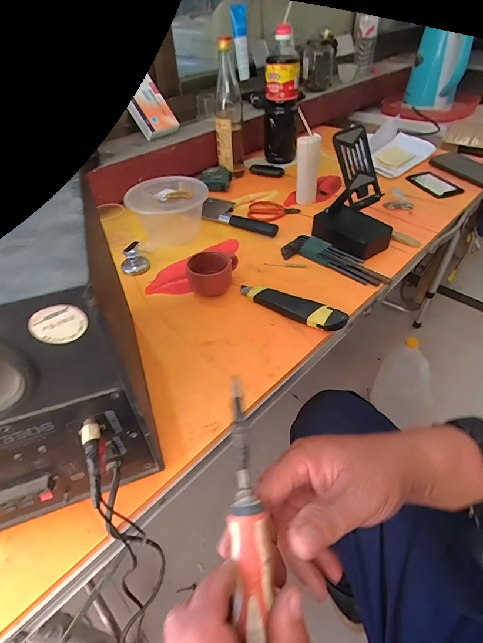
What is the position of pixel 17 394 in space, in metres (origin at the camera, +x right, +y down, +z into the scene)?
(-0.135, 0.044, 0.209)

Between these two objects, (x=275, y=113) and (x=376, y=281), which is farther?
(x=275, y=113)

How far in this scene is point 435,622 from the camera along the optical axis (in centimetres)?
30.5

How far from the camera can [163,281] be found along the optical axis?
0.544 metres

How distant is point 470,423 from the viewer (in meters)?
0.274

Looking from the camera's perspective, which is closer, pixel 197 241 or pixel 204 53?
pixel 197 241

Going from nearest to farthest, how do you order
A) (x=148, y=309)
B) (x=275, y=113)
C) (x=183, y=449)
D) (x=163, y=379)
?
(x=183, y=449)
(x=163, y=379)
(x=148, y=309)
(x=275, y=113)

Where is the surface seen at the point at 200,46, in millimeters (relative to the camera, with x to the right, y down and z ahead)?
(-127, -845, 1057)

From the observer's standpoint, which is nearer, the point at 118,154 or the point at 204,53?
the point at 118,154

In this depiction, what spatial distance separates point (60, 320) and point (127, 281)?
15.01 inches

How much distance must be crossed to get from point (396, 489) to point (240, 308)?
0.319 m

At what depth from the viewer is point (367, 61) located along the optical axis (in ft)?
3.713

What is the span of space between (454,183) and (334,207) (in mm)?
339

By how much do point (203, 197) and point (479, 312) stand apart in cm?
105.4

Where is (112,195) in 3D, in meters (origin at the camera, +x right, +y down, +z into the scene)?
(-0.256, -0.252, 0.686)

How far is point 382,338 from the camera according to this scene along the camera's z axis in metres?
1.111

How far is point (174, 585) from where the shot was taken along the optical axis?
0.721m

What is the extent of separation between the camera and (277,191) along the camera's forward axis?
77.0 centimetres

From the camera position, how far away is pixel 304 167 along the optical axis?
670mm

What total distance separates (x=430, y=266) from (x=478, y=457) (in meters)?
1.064

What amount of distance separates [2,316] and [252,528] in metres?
0.184

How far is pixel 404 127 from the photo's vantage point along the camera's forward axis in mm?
1012

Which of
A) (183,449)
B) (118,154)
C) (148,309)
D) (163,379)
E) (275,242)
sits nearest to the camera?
(183,449)
